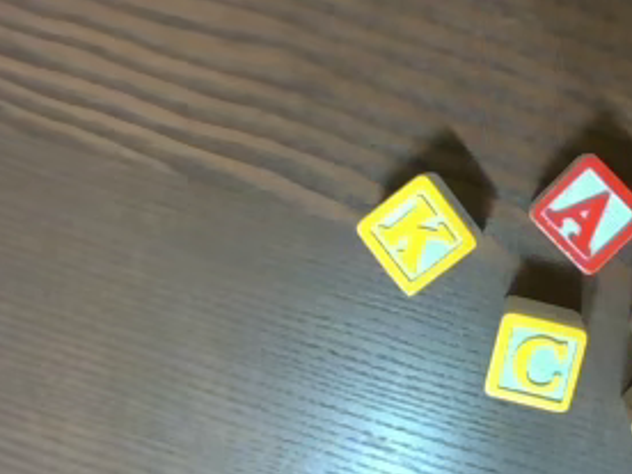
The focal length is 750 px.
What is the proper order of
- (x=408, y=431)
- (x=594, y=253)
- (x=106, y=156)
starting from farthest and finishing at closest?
(x=106, y=156)
(x=408, y=431)
(x=594, y=253)

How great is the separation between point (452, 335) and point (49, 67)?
18.1 centimetres

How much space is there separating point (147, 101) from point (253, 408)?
12.3cm

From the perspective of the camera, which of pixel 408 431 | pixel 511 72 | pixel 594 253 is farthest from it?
pixel 408 431

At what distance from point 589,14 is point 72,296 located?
224 mm

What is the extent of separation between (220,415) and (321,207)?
0.093 meters

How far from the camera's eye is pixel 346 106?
27.9 cm

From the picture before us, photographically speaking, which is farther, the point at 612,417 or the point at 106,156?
the point at 106,156

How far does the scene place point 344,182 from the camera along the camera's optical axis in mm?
282

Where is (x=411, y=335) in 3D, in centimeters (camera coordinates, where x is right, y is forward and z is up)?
(3.6, 28.1, -3.7)

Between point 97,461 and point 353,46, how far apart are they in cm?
19.4

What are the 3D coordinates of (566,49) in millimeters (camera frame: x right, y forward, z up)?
(89, 255, 67)

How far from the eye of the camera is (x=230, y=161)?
29.3 centimetres

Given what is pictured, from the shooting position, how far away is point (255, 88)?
288 mm

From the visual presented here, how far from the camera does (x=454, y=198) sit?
270mm

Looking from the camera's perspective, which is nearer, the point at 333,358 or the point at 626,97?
the point at 626,97

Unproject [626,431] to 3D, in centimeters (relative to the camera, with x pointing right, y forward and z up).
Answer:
(11.7, 26.3, -7.4)

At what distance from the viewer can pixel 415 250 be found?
0.810 feet

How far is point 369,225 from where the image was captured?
0.250 metres

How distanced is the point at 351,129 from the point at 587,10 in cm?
9.5

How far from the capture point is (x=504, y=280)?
0.270 meters

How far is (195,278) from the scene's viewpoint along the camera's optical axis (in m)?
0.302

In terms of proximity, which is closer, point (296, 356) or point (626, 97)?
point (626, 97)
